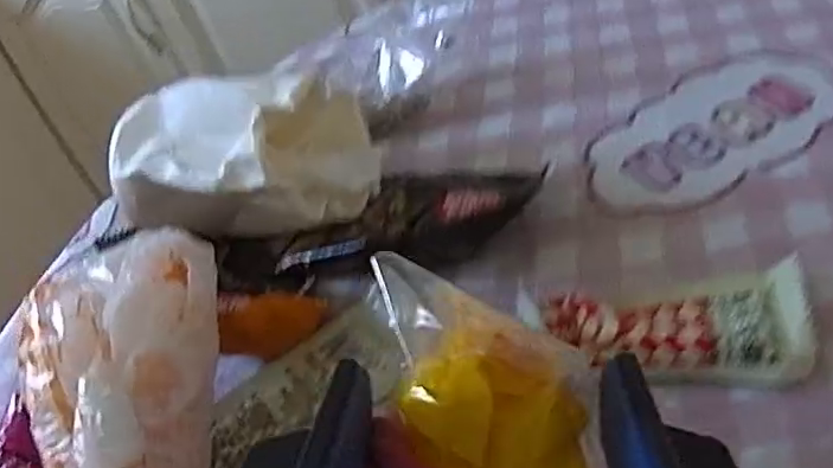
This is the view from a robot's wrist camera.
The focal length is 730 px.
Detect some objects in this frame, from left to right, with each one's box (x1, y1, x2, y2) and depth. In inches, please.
crumpled white paper bag: [109, 71, 382, 237], 7.9 in
black snack wrapper: [218, 169, 546, 291], 7.9 in

